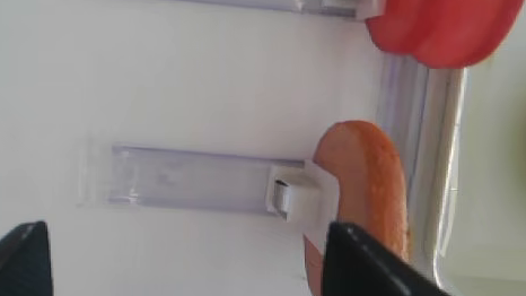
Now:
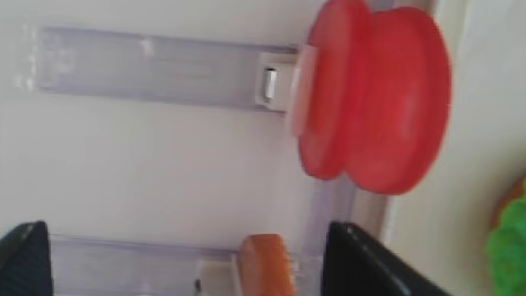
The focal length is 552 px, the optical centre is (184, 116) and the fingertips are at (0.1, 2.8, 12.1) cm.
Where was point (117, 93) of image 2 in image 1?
out of view
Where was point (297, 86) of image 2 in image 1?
out of view
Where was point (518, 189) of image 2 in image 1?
out of view
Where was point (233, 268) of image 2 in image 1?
[309, 168]
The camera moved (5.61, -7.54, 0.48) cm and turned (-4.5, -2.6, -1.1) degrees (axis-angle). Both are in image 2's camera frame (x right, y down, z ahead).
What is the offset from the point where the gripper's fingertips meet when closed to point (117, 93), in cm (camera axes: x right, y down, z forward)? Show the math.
In image 1: out of view, so can't triangulate
Depth ≈ 28.9 cm
Right of the camera = (x − centre x) × depth / focal length = (117 − 184) × 28.9 / 552 = -3.5 cm
Down from the camera = (y − centre y) × depth / focal length = (93 − 116) × 28.9 / 552 = -1.2 cm
Offset = (right, down, depth) − fingertips = (-3.5, -1.2, 28.9) − (0.1, 2.8, 12.1) = (-3.6, -4.0, 16.8) cm
If I closed now, would that point be between the fingertips? no
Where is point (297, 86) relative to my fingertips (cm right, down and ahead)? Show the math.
In image 1: out of view, so can't triangulate
Depth ≈ 23.8 cm
Right of the camera = (x − centre x) × depth / focal length = (297 − 184) × 23.8 / 552 = 4.9 cm
Down from the camera = (y − centre y) × depth / focal length = (86 − 116) × 23.8 / 552 = -1.3 cm
Offset = (right, down, depth) − fingertips = (4.9, -1.3, 23.8) − (0.1, 2.8, 12.1) = (4.8, -4.1, 11.7) cm
If I closed now, would that point be between the fingertips? no
